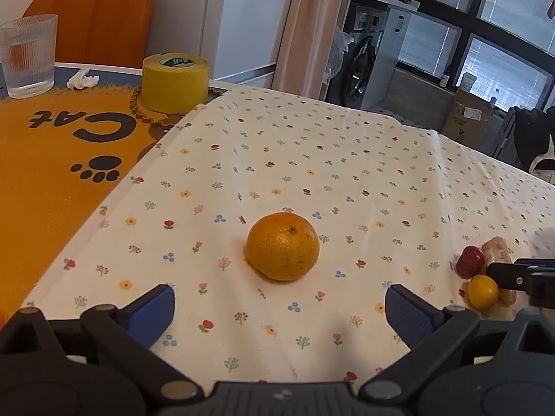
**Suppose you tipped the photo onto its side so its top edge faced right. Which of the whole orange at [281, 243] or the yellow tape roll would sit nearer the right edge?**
the yellow tape roll

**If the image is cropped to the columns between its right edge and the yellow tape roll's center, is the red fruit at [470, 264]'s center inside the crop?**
yes

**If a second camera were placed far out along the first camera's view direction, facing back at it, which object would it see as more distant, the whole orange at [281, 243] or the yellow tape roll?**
the whole orange

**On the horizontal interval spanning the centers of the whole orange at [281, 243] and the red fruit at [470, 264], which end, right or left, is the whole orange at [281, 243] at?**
left

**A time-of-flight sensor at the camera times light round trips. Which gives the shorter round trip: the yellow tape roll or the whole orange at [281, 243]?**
the whole orange

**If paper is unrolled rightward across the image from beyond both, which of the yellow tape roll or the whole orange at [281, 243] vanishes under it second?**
the whole orange

